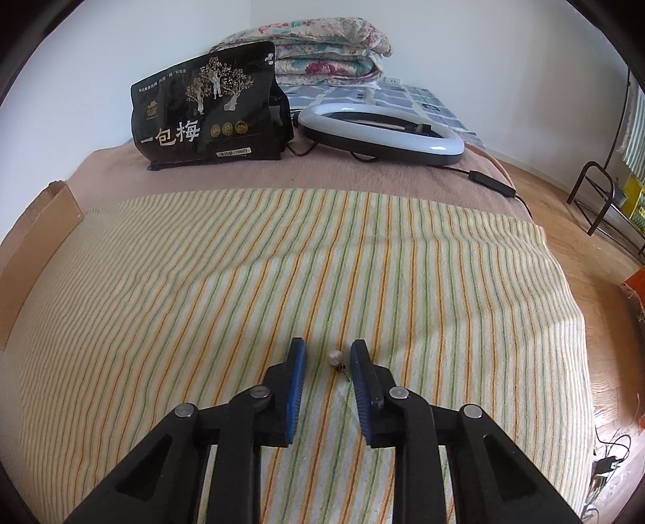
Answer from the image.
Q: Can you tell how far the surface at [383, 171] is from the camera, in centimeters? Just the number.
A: 24.6
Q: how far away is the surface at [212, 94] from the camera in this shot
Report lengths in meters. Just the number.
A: 0.209
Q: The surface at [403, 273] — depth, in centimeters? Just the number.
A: 15.4
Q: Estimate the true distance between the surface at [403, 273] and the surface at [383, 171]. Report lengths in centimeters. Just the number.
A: 14.6
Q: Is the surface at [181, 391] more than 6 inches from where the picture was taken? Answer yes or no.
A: no
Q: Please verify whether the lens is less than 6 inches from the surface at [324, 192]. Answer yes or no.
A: no
